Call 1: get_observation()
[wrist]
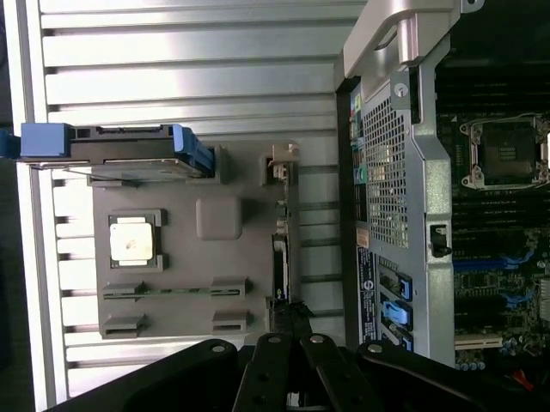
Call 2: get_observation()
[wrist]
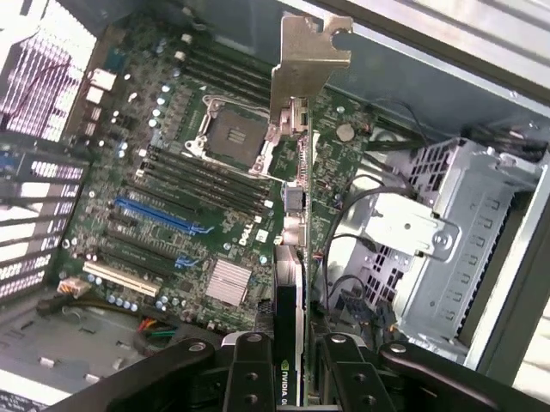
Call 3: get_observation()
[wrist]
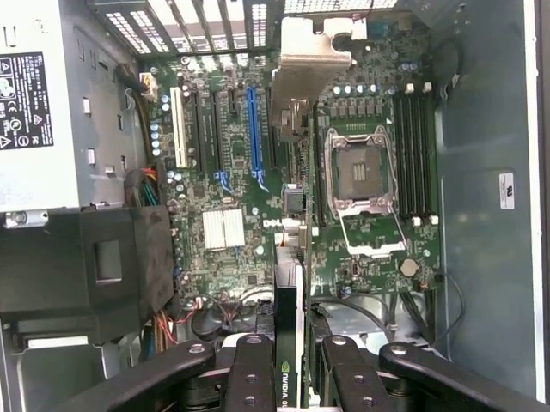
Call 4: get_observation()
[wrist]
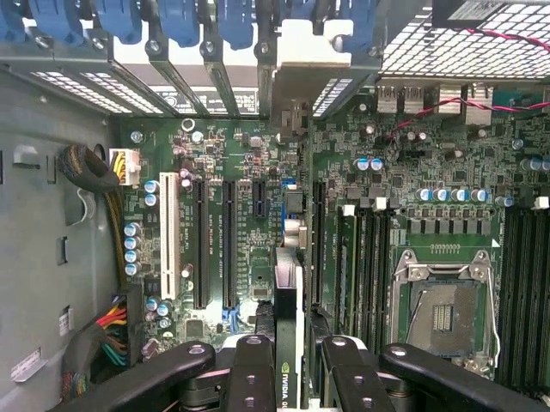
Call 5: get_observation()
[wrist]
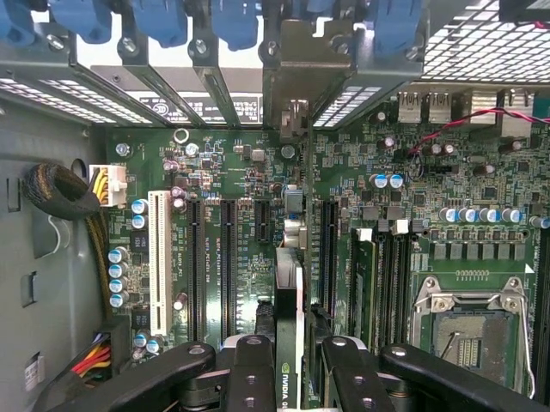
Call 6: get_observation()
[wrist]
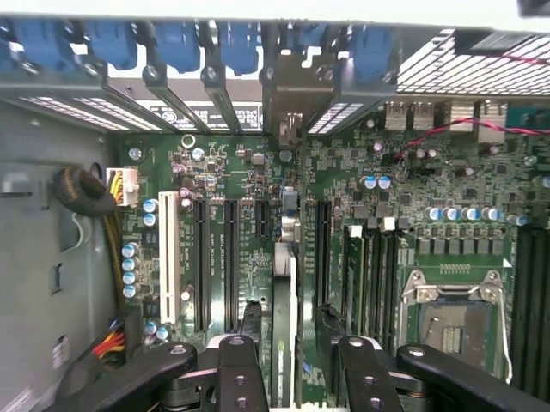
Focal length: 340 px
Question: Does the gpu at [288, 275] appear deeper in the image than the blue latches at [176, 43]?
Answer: Yes.

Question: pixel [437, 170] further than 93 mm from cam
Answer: Yes.

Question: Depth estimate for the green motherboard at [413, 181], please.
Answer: 232 mm.

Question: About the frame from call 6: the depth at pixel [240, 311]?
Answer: 234 mm.

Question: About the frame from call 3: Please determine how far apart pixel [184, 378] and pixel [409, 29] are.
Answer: 402 mm.

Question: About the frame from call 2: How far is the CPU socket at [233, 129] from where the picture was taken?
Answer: 385 mm.

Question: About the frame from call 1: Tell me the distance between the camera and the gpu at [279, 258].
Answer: 289 mm.

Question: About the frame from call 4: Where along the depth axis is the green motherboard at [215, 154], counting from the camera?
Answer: 236 mm.

